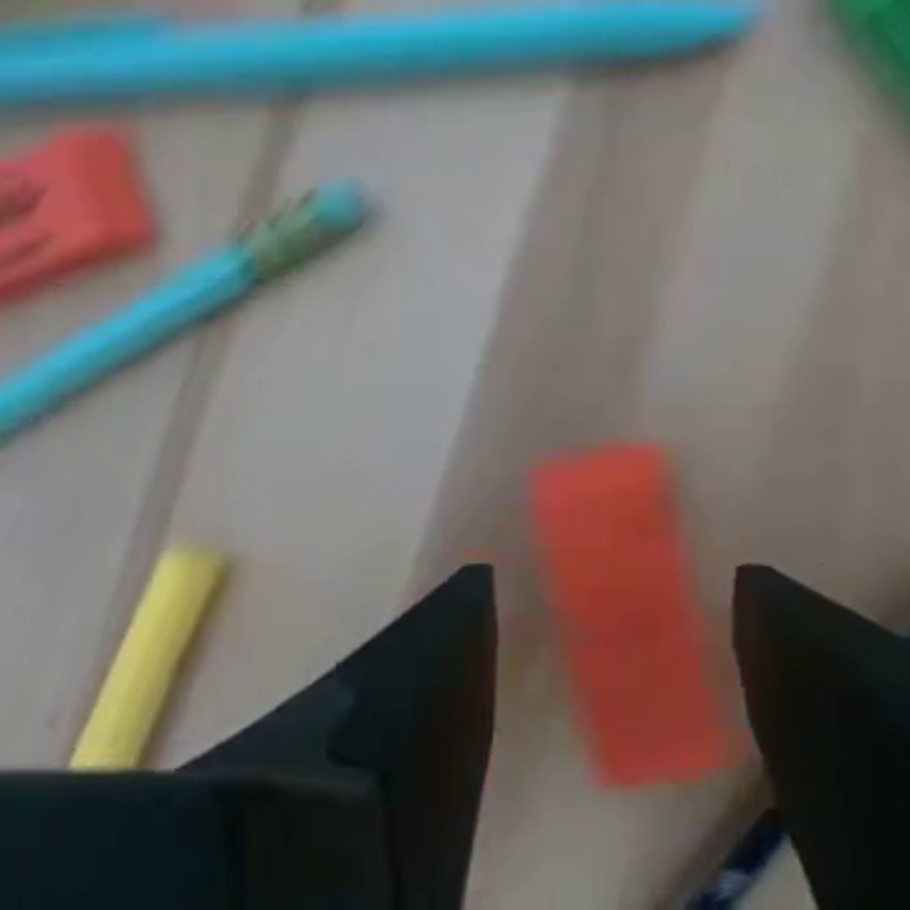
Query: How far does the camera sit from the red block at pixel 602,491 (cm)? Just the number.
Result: 12.4
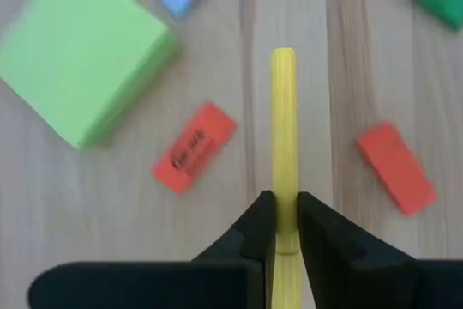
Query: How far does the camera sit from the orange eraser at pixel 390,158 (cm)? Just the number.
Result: 14.5
